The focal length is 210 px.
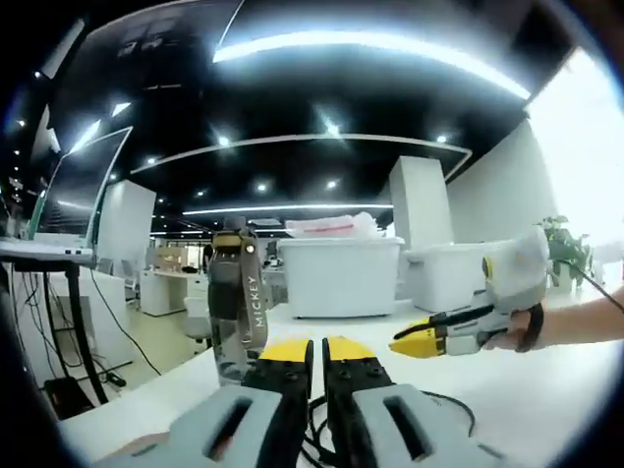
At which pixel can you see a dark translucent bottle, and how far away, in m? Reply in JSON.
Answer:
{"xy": [236, 304], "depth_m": 0.212}

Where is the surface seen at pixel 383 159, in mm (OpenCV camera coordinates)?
(1299, -1359, 3458)

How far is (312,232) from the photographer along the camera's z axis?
76.4 centimetres

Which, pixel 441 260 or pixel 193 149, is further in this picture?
pixel 193 149

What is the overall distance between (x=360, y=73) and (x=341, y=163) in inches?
77.90

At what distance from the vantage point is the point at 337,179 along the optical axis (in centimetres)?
422.0

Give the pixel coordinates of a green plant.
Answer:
[570,255]

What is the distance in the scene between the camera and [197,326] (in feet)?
5.721

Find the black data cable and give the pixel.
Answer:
(463, 404)

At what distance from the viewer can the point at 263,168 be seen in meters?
3.886

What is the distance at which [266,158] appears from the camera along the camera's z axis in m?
3.576

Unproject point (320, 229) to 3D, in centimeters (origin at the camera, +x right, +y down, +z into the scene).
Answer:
(3.2, -1.6, 74.7)

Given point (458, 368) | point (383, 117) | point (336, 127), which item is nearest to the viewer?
point (458, 368)

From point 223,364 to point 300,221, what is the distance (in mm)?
634

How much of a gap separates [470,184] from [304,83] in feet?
10.992

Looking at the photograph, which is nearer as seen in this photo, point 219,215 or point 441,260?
point 441,260

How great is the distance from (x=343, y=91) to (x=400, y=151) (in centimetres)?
162.3

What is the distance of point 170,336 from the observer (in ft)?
6.215

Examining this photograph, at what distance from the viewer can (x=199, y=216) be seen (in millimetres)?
5061

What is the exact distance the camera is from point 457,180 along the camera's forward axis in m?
3.438
